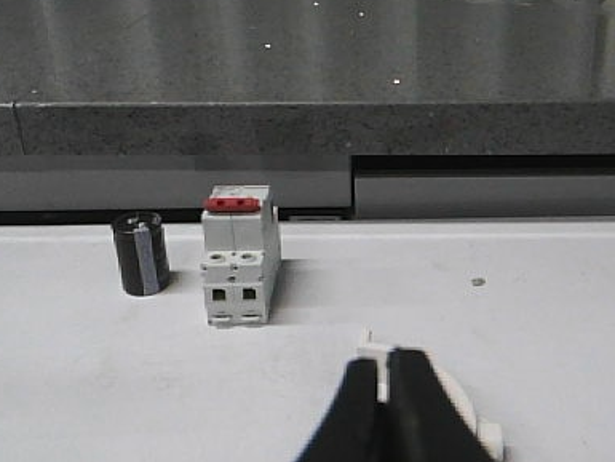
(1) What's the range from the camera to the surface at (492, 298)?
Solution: 19.0 inches
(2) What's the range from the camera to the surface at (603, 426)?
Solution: 14.8 inches
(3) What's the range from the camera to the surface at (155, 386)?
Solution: 17.0 inches
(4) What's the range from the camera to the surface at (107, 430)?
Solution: 15.9 inches
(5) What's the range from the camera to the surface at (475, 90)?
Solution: 21.3 inches
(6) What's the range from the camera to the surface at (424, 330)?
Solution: 18.0 inches
